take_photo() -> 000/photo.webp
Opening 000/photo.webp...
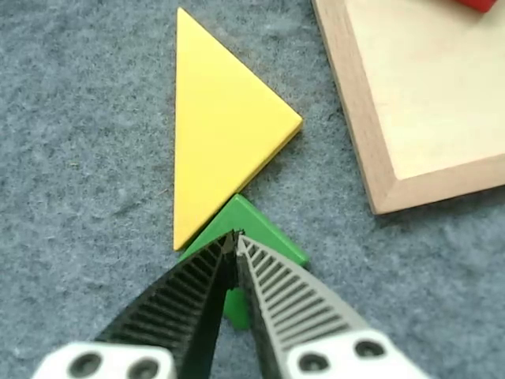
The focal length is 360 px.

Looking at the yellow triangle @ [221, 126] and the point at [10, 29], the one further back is the point at [10, 29].
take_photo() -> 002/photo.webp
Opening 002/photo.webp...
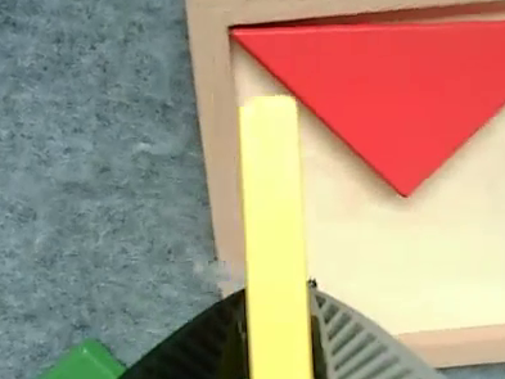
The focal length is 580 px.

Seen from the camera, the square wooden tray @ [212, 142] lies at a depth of 16.8 centimetres.
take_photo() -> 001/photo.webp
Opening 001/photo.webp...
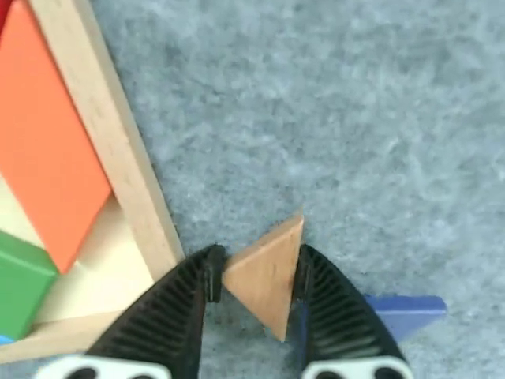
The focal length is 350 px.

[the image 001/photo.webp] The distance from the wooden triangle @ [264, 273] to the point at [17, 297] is 7.9 centimetres.
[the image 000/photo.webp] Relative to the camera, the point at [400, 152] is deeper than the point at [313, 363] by 5.9 centimetres.
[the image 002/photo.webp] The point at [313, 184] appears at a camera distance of 17.6 centimetres.
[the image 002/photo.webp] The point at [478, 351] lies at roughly 18.0 centimetres from the camera.
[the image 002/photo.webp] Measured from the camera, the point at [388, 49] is 15.7 centimetres away.
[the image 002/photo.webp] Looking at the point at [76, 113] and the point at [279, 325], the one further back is the point at [76, 113].
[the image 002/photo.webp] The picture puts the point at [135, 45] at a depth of 17.1 centimetres.
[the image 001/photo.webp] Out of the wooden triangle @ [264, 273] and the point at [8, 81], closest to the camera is the point at [8, 81].
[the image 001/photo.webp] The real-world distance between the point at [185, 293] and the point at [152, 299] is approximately 0.9 centimetres.
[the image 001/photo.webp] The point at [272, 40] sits 9.0 centimetres from the camera.
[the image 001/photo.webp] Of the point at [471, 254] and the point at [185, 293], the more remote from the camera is the point at [471, 254].
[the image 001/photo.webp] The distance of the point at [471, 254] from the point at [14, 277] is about 14.6 centimetres.
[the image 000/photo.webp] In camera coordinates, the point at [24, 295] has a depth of 15.8 centimetres.
